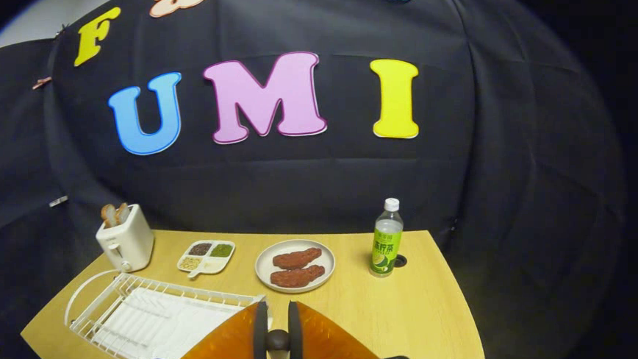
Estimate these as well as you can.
The bottle at [386, 237] is how far from the camera in millimetres?
Answer:
479 mm
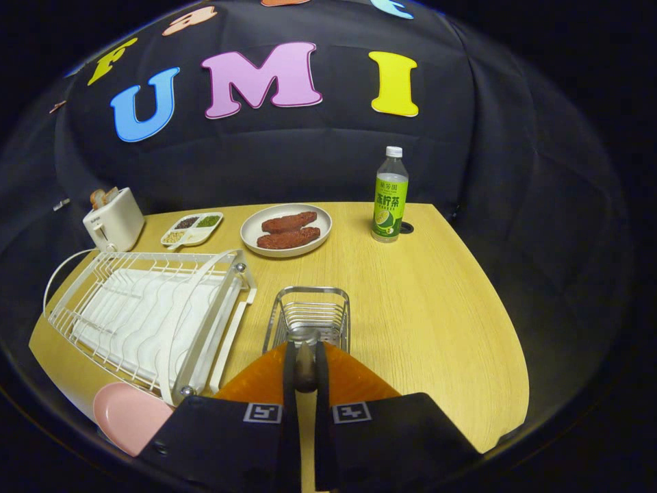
Pixel [173, 369] is how far from the camera in millimetres?
Answer:
196 mm
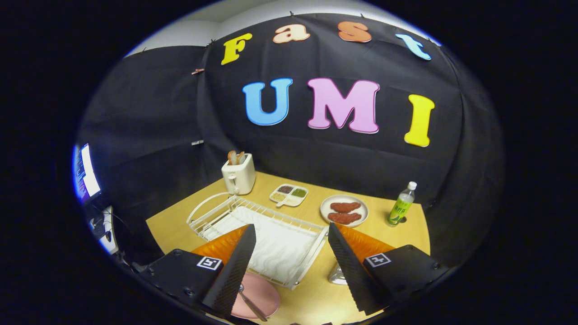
The dish rack at [271, 234] is how far from the camera in millimetres?
Answer:
449 mm
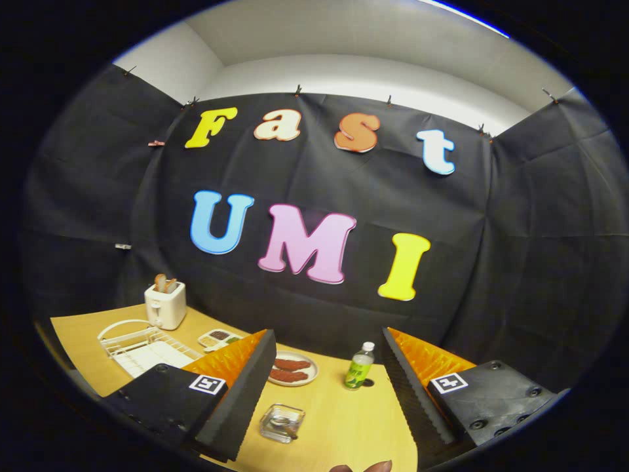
The small cream toaster at [165, 305] is how far from the camera in millimetres?
Answer:
591 mm
